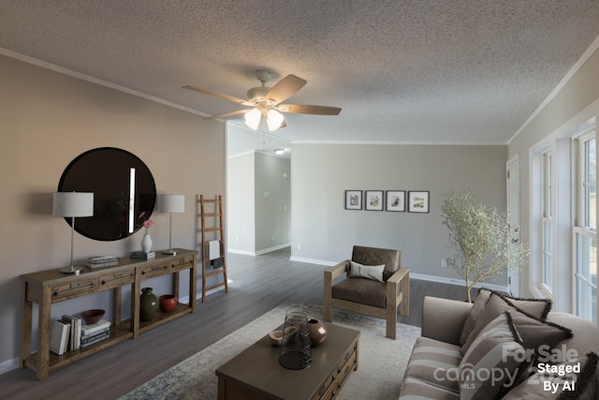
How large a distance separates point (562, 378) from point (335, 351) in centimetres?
132

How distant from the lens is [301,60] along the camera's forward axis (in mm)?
2398

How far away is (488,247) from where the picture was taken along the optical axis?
286 cm

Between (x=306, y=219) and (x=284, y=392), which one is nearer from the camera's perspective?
(x=284, y=392)

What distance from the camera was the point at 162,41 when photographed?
7.06 ft

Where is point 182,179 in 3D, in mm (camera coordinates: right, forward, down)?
(-1601, 4066, -283)

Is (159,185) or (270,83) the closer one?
(270,83)

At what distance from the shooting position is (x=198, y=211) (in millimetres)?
4332

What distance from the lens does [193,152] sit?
4.20m

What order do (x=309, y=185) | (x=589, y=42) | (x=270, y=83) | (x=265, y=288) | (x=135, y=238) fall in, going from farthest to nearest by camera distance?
1. (x=309, y=185)
2. (x=265, y=288)
3. (x=135, y=238)
4. (x=270, y=83)
5. (x=589, y=42)

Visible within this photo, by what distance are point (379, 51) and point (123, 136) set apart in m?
2.86

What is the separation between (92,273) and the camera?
8.85 feet

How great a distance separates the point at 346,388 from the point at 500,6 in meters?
2.74

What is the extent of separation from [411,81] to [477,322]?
206 centimetres

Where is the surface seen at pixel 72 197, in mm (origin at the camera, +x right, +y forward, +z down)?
(-1968, 2566, -24)

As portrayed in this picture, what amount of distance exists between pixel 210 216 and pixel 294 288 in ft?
5.85

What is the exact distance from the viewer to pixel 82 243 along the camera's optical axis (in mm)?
3021

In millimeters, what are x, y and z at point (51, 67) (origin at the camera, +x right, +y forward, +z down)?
(-2283, 2719, -1212)

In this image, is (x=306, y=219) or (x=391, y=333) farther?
(x=306, y=219)

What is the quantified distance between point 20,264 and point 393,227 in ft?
17.4

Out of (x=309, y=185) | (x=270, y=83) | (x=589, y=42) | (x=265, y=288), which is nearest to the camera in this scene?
(x=589, y=42)

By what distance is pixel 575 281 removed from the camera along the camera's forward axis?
2.43 meters

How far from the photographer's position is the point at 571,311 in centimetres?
241
